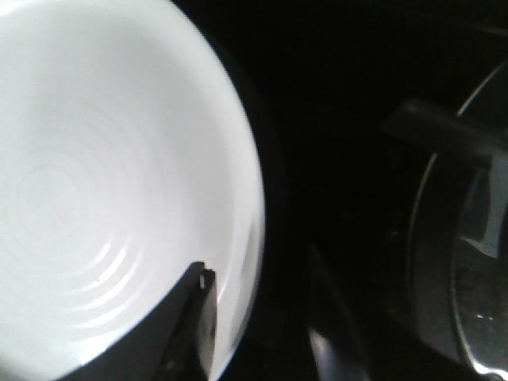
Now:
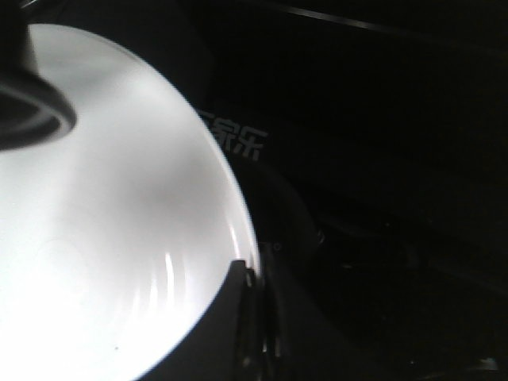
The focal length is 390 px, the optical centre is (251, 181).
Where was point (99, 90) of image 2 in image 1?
out of view
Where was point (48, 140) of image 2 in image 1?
out of view
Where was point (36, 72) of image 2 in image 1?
out of view
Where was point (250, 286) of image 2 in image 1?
on the gripper
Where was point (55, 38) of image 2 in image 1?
out of view
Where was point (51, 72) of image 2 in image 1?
out of view
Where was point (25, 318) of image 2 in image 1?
out of view
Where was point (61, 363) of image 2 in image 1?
out of view
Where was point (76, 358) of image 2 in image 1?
out of view
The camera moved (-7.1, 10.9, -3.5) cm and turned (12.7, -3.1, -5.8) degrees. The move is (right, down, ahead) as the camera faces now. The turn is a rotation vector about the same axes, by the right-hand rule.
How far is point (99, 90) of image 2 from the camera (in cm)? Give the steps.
In image 1: out of view, so can't triangulate
Depth ≈ 14.4 cm
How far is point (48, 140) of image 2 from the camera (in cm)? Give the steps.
In image 1: out of view, so can't triangulate
Depth ≈ 15.2 cm
